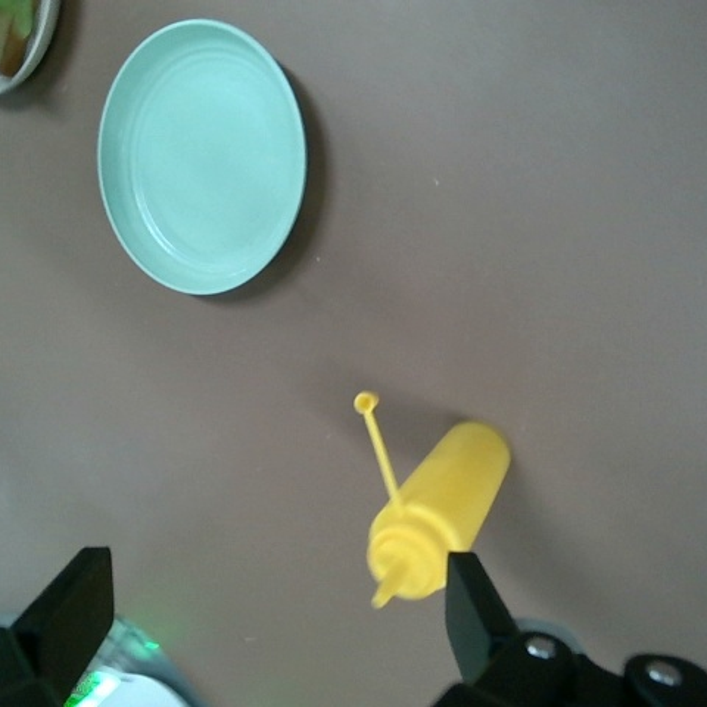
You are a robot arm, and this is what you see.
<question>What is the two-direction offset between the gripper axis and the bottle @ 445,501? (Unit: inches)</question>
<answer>2.9 inches right and 1.1 inches down.</answer>
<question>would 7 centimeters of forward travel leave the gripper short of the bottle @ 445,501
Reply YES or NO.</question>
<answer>YES.</answer>
